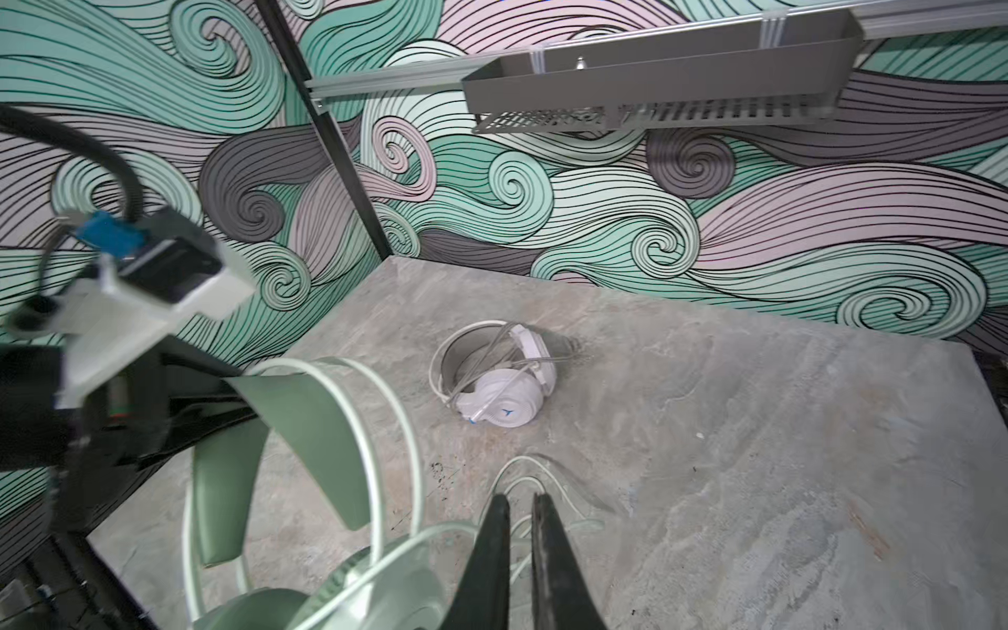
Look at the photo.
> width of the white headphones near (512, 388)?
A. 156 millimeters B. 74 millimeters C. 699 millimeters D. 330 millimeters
A
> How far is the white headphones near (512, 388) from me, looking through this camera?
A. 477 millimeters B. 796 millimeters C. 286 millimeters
A
